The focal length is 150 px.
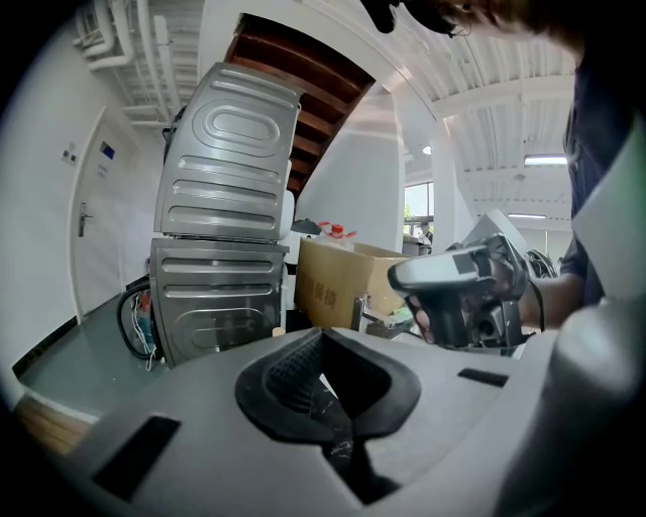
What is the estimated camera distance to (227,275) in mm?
509

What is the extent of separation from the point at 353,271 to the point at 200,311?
60.9 centimetres

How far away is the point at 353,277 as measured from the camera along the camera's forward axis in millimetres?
587

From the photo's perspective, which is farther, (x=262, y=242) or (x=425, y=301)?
(x=262, y=242)

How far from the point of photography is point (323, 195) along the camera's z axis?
1824 millimetres

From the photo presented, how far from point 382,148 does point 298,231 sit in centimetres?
103.9

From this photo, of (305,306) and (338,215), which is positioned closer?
(305,306)

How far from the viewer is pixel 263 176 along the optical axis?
54.0cm

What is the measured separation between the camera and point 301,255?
0.924 metres

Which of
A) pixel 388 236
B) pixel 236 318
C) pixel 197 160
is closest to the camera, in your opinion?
pixel 197 160

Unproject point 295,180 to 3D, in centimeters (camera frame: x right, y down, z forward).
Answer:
(-38.1, -104.0, 193.9)

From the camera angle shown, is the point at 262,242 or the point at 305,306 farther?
the point at 305,306

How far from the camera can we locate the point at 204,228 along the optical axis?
1.462 feet

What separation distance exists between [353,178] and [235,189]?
1.219 m

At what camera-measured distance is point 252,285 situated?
1.868 feet

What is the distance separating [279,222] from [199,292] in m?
0.406

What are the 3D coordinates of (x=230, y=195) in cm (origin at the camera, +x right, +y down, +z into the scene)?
(-33.4, -22.1, 48.1)

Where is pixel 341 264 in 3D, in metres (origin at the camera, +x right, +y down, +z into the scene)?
(0.078, 0.033, 0.636)

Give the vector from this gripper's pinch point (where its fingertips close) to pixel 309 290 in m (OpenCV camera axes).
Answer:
(-0.085, 0.137, 0.728)

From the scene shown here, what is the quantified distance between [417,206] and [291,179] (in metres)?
5.971

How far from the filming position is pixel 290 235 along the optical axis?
1.273 meters

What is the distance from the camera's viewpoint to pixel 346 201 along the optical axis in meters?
1.478

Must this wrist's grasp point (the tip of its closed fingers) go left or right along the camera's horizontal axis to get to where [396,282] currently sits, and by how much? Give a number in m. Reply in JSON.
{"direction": "right", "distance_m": 0.057}

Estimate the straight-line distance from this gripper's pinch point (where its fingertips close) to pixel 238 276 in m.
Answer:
0.536

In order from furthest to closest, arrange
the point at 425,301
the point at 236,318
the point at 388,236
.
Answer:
1. the point at 388,236
2. the point at 236,318
3. the point at 425,301

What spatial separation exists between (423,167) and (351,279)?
5843mm

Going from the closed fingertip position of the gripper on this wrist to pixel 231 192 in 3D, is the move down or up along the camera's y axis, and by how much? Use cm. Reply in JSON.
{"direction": "up", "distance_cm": 28.6}
